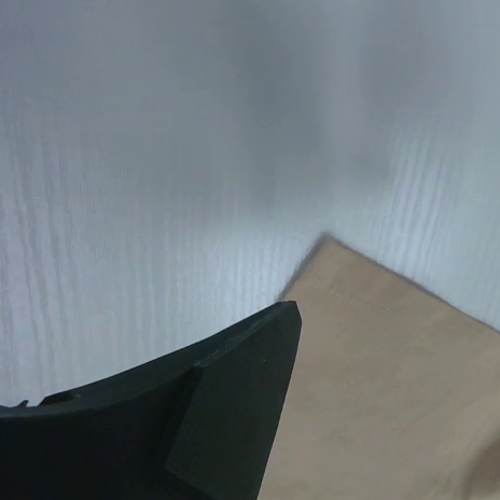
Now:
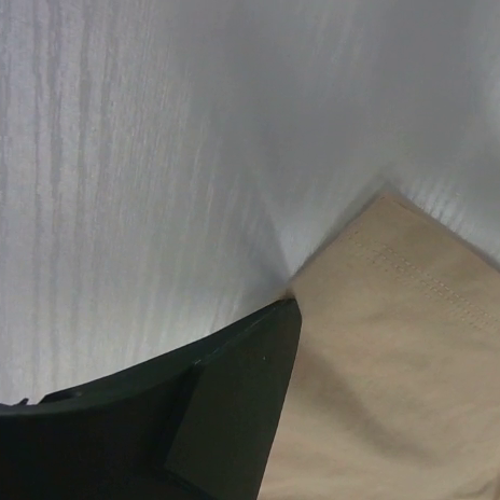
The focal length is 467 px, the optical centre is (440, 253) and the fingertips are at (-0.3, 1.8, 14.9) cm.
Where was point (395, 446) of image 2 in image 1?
[358, 446]
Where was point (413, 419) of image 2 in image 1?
[374, 423]
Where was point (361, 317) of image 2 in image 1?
[321, 337]
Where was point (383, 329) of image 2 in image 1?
[340, 346]
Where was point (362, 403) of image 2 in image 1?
[330, 411]
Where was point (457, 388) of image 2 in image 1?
[408, 393]
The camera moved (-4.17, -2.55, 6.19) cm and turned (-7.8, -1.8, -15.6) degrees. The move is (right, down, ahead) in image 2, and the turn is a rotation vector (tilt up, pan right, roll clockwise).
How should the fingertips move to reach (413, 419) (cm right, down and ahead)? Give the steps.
Match in image 1: (374, 423)
Lens distortion: small
Corrected for the turn = (374, 423) rotated by (7.8, 1.8, 15.6) degrees = (358, 333)
Disparity in y = 333 − 419 = -86 px
Pixels from centre = 333 − 253 = 80 px
Depth = (focal length × move down − pixels from centre × move ahead) ÷ disparity = (467 × (-2.55) − 80 × 6.19) ÷ (-86) = (-1190.85 − 495.2) ÷ (-86) = -1686.05 ÷ (-86) = 19.6 cm
Right of the camera = (x − centre x) × depth ÷ focal length = (413 − 440) × 19.6 ÷ 467 = -1.1 cm
Down from the camera = (y − centre y) × depth ÷ focal length = (419 − 253) × 19.6 ÷ 467 = 7.0 cm
Offset = (right, down, depth) − fingertips = (-1.1, 7.0, 19.6) − (-0.3, 1.8, 14.9) = (-0.8, 5.2, 4.7) cm
Would the fingertips close on that exact spot? no
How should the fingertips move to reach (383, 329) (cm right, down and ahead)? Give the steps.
Match in image 1: (340, 346)
Lens distortion: small
Corrected for the turn = (340, 346) rotated by (7.8, 1.8, 15.6) degrees = (344, 254)
Disparity in y = 254 − 329 = -75 px
Pixels from centre = 254 − 253 = 1 px
Depth = (focal length × move down − pixels from centre × move ahead) ÷ disparity = (467 × (-2.55) − 1 × 6.19) ÷ (-75) = (-1190.85 − 6.19) ÷ (-75) = -1197.04 ÷ (-75) = 16.0 cm
Right of the camera = (x − centre x) × depth ÷ focal length = (383 − 440) × 16.0 ÷ 467 = -2.0 cm
Down from the camera = (y − centre y) × depth ÷ focal length = (329 − 253) × 16.0 ÷ 467 = 2.6 cm
Offset = (right, down, depth) − fingertips = (-2.0, 2.6, 16.0) − (-0.3, 1.8, 14.9) = (-1.7, 0.8, 1.1) cm
Would the fingertips close on that exact spot? maybe
